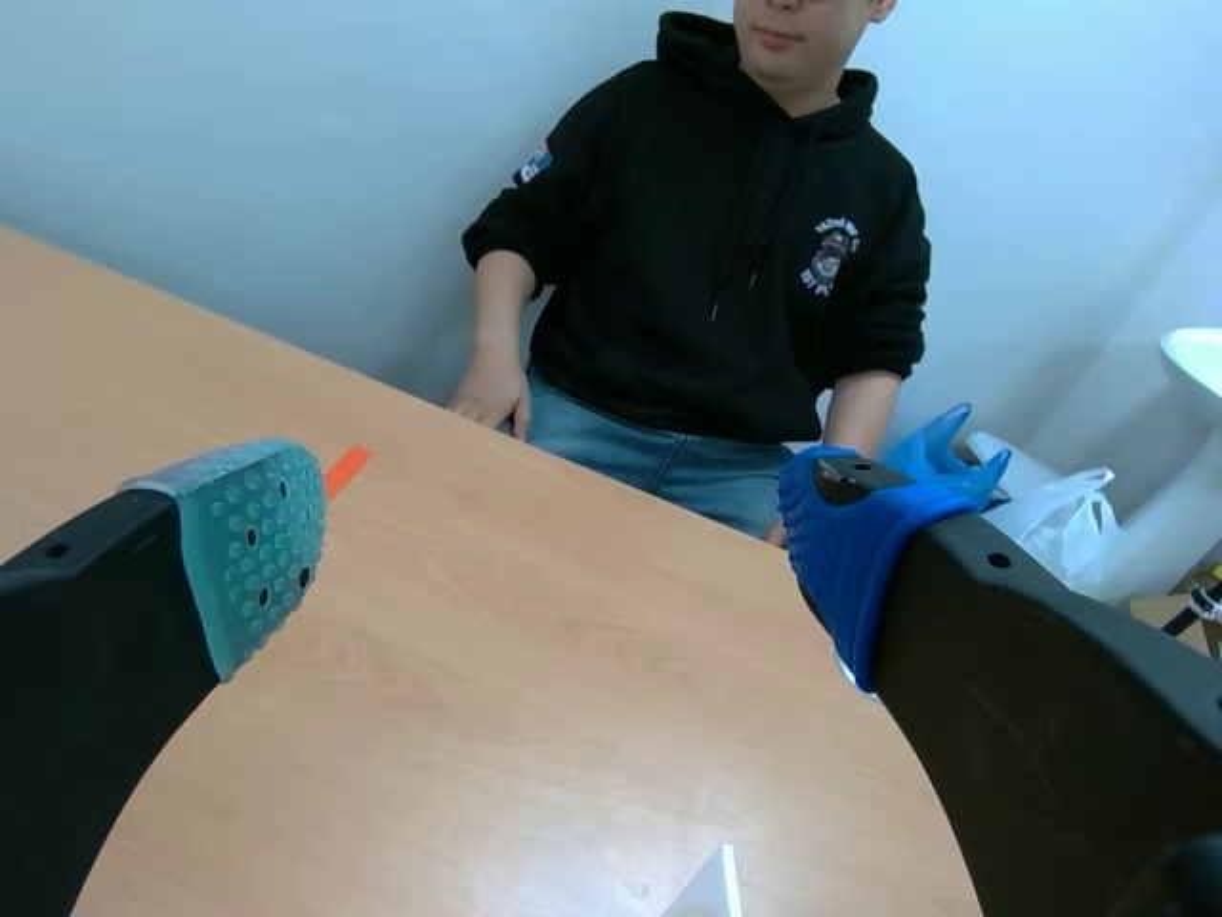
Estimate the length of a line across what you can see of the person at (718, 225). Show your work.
True span ≈ 51.7 cm
Opposite edges: (539, 150), (922, 310)
Apparent span = √((922 − 539)² + (310 − 150)²) = 415 px
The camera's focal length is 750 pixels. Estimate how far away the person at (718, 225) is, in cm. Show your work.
Distance = focal length × true span ÷ apparent span = 750 × 51.7 ÷ 415 = 93.4 cm
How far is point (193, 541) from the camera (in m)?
0.098
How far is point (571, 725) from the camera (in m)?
0.491
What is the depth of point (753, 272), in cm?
89.0
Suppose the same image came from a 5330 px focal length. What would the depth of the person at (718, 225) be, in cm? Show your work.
Distance = focal length × true span ÷ apparent span = 5330 × 51.7 ÷ 415 = 664.0 cm
